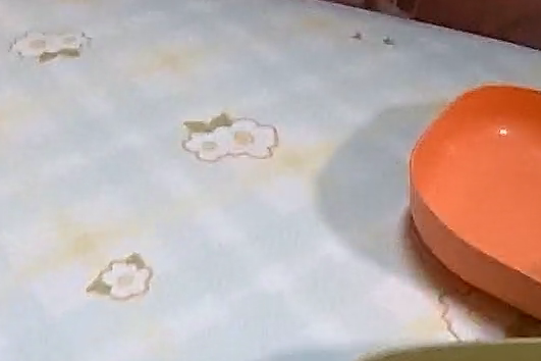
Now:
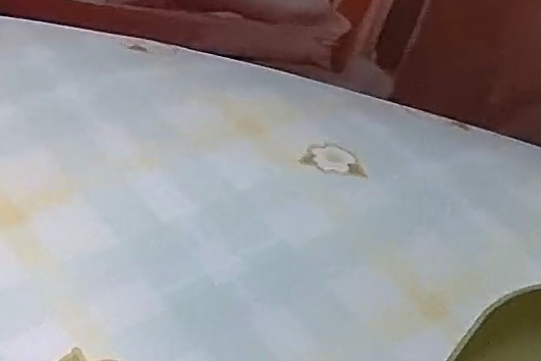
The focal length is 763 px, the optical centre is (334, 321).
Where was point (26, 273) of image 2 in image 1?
[187, 83]
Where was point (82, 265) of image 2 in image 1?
[221, 79]
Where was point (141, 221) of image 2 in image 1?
[255, 62]
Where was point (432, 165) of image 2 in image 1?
[440, 43]
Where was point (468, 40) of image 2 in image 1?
out of view
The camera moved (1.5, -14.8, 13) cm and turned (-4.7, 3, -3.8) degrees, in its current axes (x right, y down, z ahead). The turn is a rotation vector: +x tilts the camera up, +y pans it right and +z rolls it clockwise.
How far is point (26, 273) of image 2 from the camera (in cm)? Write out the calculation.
Match in image 1: (187, 83)
Lens distortion: too large to triangulate
Depth ≈ 24.3 cm
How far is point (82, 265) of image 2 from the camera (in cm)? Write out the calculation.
Match in image 1: (221, 79)
Lens distortion: too large to triangulate
Depth ≈ 25.0 cm
